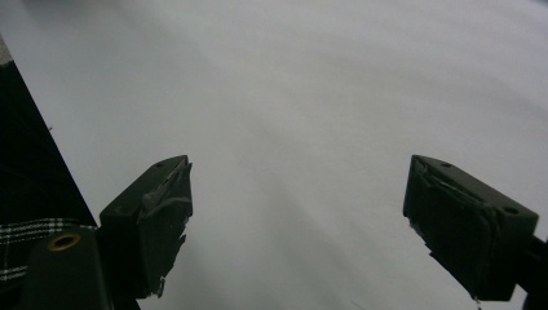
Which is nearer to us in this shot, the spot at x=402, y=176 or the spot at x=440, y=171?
the spot at x=440, y=171
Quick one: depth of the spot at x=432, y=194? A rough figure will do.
approx. 80 millimeters
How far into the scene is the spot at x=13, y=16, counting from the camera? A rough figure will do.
approx. 263 millimeters
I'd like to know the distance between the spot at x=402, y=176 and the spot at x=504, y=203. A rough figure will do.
approx. 123 millimeters
